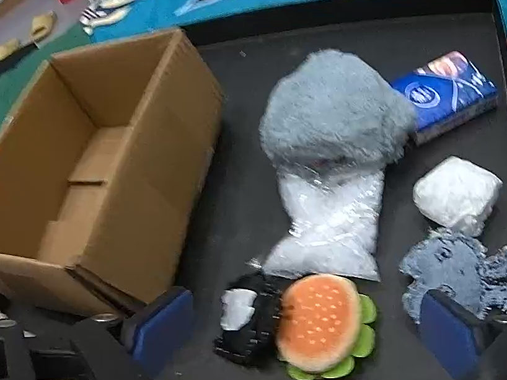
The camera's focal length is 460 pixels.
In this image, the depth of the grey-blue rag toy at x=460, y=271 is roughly 24.4cm.
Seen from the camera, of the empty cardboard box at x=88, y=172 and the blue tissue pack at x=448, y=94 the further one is the empty cardboard box.
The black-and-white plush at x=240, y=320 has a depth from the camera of 25.1cm.
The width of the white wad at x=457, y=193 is 4.7cm.
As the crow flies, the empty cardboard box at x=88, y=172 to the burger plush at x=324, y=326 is 27.0cm.
